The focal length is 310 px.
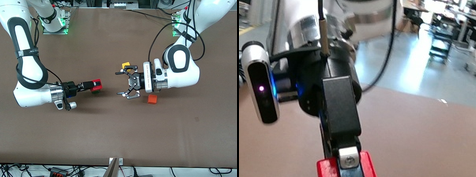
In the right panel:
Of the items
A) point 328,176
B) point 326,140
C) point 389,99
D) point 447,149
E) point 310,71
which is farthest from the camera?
point 389,99

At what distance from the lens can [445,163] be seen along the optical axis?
930 mm

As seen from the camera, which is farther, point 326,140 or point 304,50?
point 304,50

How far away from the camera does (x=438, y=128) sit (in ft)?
3.817

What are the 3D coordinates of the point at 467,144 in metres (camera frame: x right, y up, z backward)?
(0.380, -0.193, -1.085)

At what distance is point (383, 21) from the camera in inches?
17.98

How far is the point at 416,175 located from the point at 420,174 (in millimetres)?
15

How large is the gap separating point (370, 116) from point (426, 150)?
253mm

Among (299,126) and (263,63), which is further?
(299,126)

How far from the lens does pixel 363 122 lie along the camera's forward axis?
1078 mm

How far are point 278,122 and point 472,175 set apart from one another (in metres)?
0.594

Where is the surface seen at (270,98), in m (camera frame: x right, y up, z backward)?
(-0.109, -0.012, -0.377)

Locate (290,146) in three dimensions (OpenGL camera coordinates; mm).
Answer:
(-185, -159, -835)

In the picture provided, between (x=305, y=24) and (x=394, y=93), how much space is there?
3.390 ft

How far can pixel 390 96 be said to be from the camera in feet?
4.533

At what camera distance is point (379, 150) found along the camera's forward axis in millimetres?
920

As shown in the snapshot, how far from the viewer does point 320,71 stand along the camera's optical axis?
0.374 m

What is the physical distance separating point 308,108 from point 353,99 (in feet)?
0.237

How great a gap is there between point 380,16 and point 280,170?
47.1cm

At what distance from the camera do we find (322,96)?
0.356 m

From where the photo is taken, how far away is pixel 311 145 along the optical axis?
0.862 metres

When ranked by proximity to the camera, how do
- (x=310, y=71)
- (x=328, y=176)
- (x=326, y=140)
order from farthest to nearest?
(x=310, y=71) → (x=326, y=140) → (x=328, y=176)

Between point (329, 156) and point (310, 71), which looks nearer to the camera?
point (329, 156)
